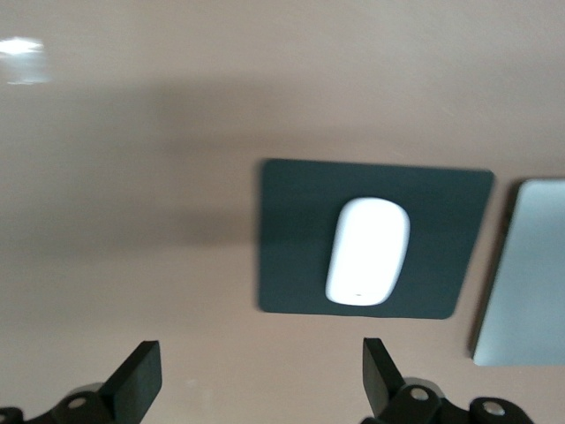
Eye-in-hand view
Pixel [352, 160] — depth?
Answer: 291 millimetres
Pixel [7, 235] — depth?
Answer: 319 millimetres
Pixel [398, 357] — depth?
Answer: 382 millimetres
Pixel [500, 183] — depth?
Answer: 298 millimetres
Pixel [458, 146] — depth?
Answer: 285 millimetres
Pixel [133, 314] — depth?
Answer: 357 millimetres
